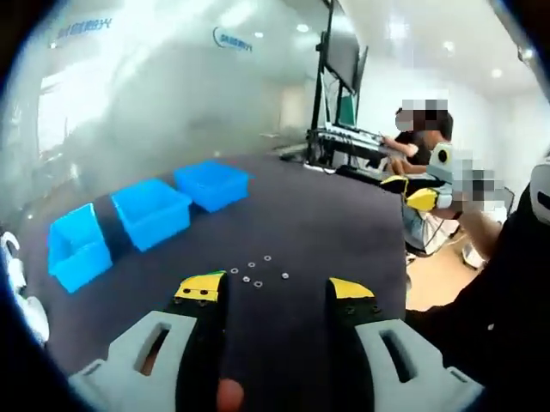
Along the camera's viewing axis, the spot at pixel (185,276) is 0.198 m out.
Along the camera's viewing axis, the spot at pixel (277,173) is 0.582 m out.
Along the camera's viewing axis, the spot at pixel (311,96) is 1.296 m out.
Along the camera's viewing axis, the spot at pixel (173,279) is 0.189 m out.
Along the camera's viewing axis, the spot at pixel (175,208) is 0.256 m out.
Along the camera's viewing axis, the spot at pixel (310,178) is 0.569 m out.
